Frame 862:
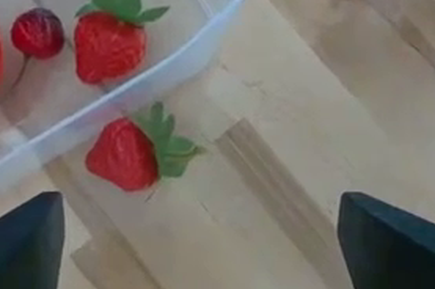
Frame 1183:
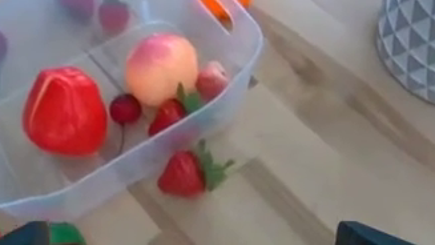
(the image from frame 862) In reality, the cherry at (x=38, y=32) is 0.9 inches wide.
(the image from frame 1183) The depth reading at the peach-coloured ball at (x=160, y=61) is 12.0 inches.
